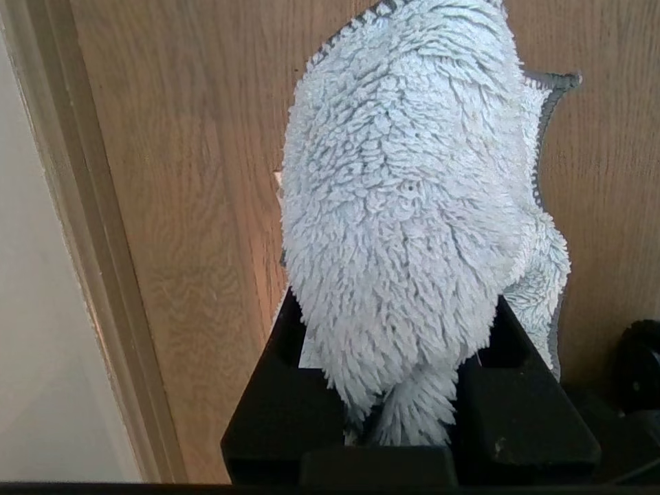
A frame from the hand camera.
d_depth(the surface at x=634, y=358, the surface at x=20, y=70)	11.1 cm.
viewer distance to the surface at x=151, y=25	41.8 cm.
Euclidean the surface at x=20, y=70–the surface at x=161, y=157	13.4 cm.
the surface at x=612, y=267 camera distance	49.6 cm.
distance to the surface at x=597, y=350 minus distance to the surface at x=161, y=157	7.3 cm.
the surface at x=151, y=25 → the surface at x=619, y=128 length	45.9 cm.
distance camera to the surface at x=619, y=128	43.6 cm.
